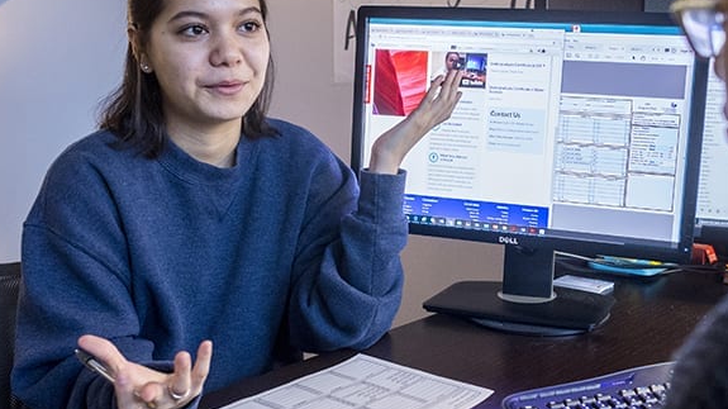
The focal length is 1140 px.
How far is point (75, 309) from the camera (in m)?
1.251
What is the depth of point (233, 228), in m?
1.471
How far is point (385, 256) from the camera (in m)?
1.413
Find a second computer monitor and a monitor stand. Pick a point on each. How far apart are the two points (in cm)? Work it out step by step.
Second computer monitor: pixel (539, 143), depth ~ 144.8 cm
Monitor stand: pixel (524, 299), depth ~ 152.3 cm
Difference across the image ~ 20.4 cm
Depth difference = 152.3 - 144.8 = 7.5 cm
Total distance = sqrt(difference across the image**2 + depth difference**2) = sqrt(20.4**2 + 7.5**2) = 21.7 cm
